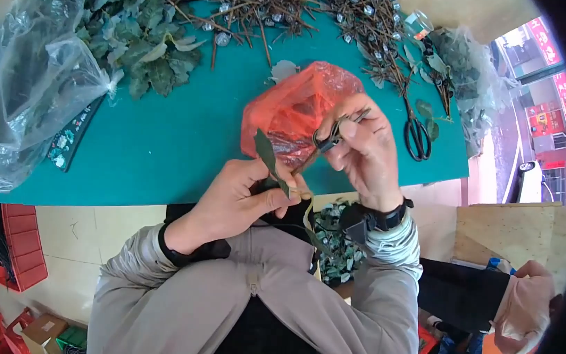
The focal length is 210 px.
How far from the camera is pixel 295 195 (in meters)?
0.196

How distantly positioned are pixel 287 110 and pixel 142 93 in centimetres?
24.1

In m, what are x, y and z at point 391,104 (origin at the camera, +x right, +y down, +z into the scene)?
(0.245, -0.158, 0.410)

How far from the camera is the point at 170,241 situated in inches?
8.27

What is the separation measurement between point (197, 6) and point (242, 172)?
15.69 inches

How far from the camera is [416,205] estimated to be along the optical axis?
1482mm

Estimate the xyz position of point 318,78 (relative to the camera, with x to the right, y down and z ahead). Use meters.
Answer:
(0.066, -0.174, 0.349)

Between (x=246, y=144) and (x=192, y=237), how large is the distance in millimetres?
148

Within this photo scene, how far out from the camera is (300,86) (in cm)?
32.9

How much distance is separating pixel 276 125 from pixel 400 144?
27.8 centimetres

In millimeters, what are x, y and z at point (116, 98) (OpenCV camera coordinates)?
(-247, -121, 233)

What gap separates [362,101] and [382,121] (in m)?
0.030

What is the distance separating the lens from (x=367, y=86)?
396 millimetres

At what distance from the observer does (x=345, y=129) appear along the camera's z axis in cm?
17.7

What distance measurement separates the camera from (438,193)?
1.489 metres

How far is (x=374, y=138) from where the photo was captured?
0.587ft

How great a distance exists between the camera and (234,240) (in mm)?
354

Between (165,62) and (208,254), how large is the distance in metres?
0.309
